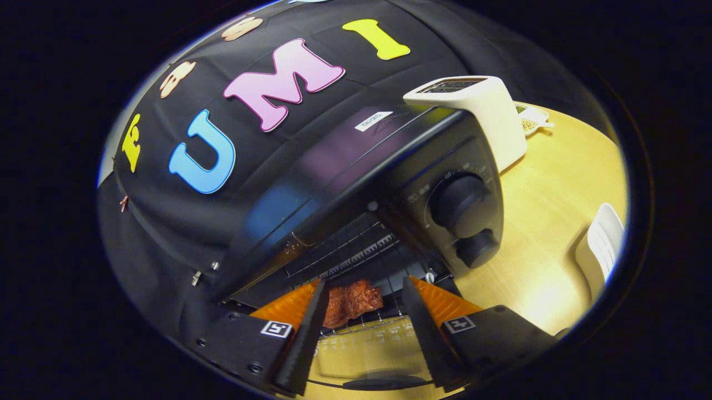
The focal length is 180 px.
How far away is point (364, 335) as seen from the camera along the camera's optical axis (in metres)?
0.19

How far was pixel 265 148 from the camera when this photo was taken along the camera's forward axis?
518mm

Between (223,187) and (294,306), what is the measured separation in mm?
686

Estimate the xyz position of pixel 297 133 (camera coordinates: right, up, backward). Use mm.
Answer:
(-204, 274, -515)

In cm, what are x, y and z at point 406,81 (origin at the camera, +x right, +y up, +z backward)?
(15.6, 50.2, -46.9)

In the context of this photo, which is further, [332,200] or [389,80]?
[389,80]

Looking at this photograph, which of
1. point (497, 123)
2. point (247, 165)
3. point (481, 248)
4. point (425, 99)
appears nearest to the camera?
point (481, 248)

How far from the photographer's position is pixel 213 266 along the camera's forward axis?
0.36 m

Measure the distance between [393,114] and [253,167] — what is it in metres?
0.59

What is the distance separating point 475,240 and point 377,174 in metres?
0.09

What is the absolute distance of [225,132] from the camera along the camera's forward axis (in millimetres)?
445

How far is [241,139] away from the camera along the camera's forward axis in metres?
0.48

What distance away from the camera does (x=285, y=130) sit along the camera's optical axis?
50.3 cm

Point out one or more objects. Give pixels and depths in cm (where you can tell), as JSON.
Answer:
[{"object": "small white sticker", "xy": [373, 120]}, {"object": "wire rack", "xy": [347, 252]}, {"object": "pale wooden table", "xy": [544, 222]}, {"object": "toaster oven", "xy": [384, 183], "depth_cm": 7.4}, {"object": "cream slot toaster", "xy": [484, 111], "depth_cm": 15.3}]

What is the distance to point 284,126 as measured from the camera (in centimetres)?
49.4

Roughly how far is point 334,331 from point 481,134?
0.31 metres

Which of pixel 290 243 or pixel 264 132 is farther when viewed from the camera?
pixel 264 132

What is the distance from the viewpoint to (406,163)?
0.07m
